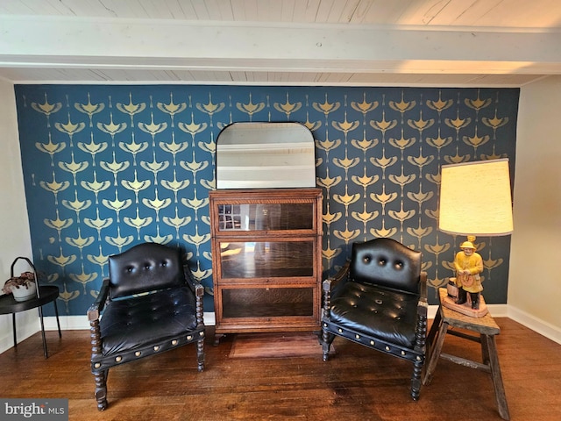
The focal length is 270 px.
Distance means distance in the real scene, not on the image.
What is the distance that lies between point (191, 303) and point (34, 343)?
1.58m

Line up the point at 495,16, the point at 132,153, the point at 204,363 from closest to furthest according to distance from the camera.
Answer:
the point at 495,16 < the point at 204,363 < the point at 132,153

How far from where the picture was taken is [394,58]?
5.75 ft

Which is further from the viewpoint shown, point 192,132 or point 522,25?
point 192,132

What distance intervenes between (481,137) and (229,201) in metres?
2.45

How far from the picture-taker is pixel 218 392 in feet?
5.90

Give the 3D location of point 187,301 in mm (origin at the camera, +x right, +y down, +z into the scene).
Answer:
(-742, 721, 2117)

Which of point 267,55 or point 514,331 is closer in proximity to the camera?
point 267,55

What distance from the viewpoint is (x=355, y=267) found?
95.6 inches

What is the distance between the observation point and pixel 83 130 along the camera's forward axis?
7.89 feet

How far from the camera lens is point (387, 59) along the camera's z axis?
1.75 m

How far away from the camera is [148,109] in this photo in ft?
7.92

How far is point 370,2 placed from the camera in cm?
150

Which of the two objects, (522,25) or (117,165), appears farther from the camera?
(117,165)

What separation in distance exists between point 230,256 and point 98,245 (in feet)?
4.32

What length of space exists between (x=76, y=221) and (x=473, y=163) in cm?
323

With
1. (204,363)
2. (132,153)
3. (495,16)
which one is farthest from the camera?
(132,153)

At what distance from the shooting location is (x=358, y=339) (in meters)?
1.89

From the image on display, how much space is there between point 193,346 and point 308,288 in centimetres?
111

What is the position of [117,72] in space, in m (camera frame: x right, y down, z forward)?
(-1.31, -1.11, 2.13)

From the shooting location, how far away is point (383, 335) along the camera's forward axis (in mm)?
1791

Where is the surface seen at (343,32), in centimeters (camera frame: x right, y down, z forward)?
(41, -116, 173)

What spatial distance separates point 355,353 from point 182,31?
2.65 meters
